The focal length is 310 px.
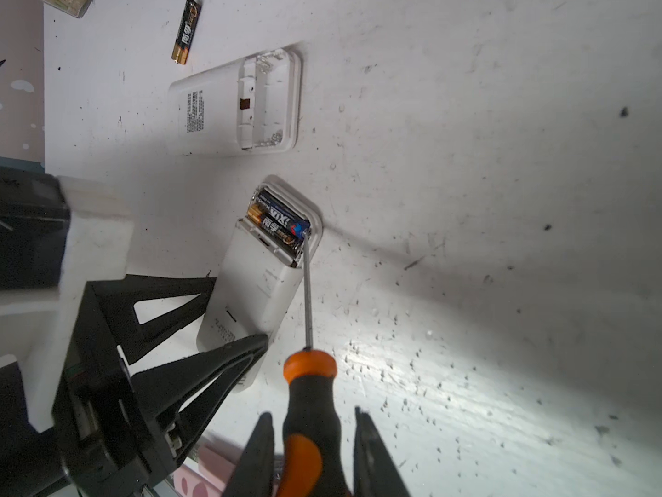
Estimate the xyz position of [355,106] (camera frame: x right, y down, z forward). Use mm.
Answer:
(12, -70, 164)

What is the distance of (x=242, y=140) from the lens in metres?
0.192

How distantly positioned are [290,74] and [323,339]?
14.4cm

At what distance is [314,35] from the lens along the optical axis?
176 millimetres

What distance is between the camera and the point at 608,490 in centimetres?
11.4

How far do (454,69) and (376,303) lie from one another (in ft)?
0.347

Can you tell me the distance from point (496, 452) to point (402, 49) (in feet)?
0.567

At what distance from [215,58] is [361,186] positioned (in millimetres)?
157

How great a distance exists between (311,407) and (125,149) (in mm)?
337

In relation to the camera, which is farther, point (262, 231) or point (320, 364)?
point (262, 231)

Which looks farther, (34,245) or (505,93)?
(505,93)

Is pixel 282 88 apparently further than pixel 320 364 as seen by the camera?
Yes

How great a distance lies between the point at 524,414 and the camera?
0.127m

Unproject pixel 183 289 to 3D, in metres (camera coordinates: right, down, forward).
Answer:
(-0.097, 0.025, 0.198)

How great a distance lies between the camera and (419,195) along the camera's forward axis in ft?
0.482

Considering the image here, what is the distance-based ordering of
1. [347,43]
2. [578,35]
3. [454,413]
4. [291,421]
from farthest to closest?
[347,43] → [454,413] → [578,35] → [291,421]

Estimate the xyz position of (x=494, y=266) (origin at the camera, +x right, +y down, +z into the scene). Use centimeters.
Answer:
(6.7, 0.7, 13.1)

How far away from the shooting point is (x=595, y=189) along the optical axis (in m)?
0.114

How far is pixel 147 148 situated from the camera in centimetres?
28.6

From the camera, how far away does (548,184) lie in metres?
0.121

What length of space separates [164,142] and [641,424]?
0.332 meters

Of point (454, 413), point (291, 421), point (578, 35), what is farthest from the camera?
point (454, 413)

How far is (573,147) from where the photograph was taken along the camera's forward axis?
0.382 ft
